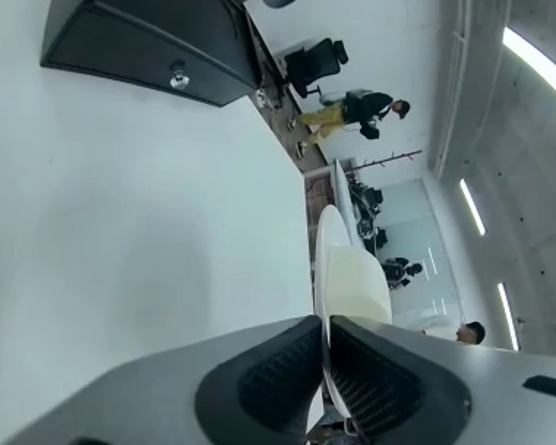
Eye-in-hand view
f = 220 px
Which has the lower depth value, the spot at <337, 15> or the spot at <357, 85>? Return JSON.
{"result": "spot at <337, 15>"}
Distance of the spot at <429, 62> from the lens, in m? A rough figure will do. Return JSON.
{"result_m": 2.5}
Is the spot at <397, 132> more than 3 m from where the picture was taken? Return JSON.
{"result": true}
Depth reading at the spot at <354, 38>, in m? A rough figure will do. Return JSON.
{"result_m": 2.4}
Range to the spot at <278, 38>, in m? A rough figure will do. Return JSON.
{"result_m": 2.5}
What's the depth to the spot at <512, 151>, in m? A rough figure will do. Return JSON.
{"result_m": 2.4}
